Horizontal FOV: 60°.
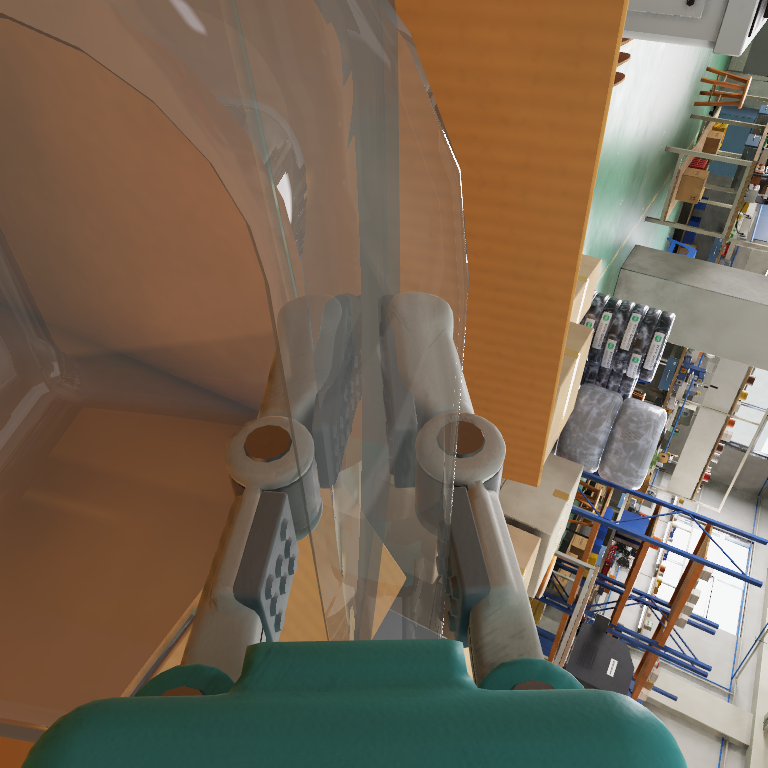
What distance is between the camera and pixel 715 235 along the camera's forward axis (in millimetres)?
6541

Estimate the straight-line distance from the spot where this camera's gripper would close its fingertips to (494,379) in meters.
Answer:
0.189

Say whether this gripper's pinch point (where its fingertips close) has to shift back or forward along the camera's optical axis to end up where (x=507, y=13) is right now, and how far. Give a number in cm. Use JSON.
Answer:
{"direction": "forward", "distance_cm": 7.0}

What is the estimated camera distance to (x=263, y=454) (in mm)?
93

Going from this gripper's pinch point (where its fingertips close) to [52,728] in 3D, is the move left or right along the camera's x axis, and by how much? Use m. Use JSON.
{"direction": "left", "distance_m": 0.026}

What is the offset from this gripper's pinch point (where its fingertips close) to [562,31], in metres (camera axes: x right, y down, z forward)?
(0.053, -0.096, 0.068)

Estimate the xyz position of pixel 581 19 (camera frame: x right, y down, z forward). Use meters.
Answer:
(0.055, -0.101, 0.185)

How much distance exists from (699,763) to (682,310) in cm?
631.3

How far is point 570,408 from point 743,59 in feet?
30.941

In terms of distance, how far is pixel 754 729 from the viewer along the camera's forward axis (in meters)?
8.866

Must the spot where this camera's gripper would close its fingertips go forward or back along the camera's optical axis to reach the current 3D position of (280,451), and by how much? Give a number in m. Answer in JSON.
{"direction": "back", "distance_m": 0.027}

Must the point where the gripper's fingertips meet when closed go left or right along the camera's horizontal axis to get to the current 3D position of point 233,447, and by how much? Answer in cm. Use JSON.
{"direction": "left", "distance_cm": 1.8}

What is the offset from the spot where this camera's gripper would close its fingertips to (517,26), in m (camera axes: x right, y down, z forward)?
(0.041, -0.099, 0.072)

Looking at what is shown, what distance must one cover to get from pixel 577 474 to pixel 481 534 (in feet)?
9.727

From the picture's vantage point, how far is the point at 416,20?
20.1 cm

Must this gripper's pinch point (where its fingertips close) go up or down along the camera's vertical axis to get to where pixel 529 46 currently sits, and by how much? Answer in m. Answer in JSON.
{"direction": "up", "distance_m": 0.095}

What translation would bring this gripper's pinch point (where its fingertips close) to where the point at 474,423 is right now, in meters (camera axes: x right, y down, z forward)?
(0.016, 0.009, -0.023)

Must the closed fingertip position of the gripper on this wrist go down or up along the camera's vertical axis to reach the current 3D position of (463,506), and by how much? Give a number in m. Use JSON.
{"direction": "down", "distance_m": 0.020}

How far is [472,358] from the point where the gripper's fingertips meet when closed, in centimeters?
18.2

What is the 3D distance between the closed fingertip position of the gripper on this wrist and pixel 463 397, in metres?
0.023
